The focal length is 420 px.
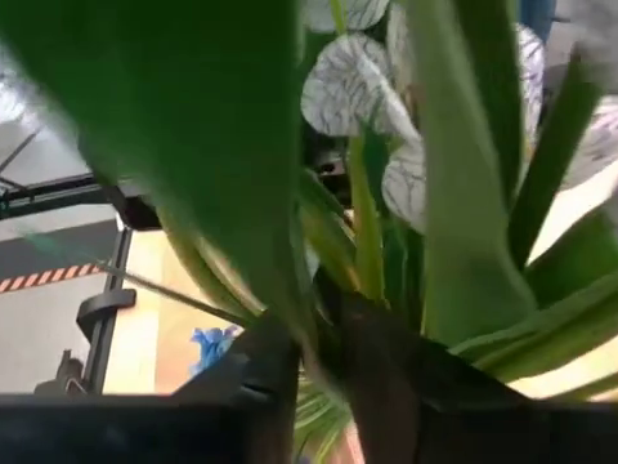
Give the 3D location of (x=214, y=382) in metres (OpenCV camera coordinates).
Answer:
(-0.014, 0.022, 0.059)

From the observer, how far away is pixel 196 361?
360 mm

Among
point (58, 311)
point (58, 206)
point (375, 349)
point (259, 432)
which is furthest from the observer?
point (58, 311)

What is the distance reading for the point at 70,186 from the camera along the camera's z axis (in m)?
0.645

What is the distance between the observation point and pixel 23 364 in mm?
1610

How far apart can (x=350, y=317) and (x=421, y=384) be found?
0.100ft

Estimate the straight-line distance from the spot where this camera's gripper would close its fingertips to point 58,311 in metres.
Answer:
2.108

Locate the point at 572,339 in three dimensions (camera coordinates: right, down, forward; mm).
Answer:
(57, 23, 93)

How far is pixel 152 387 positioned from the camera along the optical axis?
1.117 ft

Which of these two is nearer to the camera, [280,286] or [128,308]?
[280,286]

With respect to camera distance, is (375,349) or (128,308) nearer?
(375,349)

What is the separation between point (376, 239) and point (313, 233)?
0.018 metres

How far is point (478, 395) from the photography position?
59mm

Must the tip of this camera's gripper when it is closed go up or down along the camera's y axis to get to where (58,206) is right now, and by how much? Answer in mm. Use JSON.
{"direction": "up", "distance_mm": 58}

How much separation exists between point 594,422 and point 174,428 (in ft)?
0.116

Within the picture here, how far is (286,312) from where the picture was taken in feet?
0.278

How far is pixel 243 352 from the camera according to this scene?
0.070 meters

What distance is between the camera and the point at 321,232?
0.390 ft

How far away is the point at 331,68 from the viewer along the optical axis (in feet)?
0.430

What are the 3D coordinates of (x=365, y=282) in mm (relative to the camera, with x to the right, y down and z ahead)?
(15, 14, 117)

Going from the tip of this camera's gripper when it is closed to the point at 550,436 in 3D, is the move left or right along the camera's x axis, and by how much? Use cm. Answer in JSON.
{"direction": "right", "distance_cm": 1.7}

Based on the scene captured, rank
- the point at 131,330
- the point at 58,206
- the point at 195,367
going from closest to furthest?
1. the point at 195,367
2. the point at 131,330
3. the point at 58,206

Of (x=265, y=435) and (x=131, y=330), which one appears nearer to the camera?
(x=265, y=435)

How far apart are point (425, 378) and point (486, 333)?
0.045m

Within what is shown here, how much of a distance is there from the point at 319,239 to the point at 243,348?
0.053m

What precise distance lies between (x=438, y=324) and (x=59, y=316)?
6.881ft

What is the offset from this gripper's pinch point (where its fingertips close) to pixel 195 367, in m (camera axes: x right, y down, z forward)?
(-0.103, 0.099, 0.244)
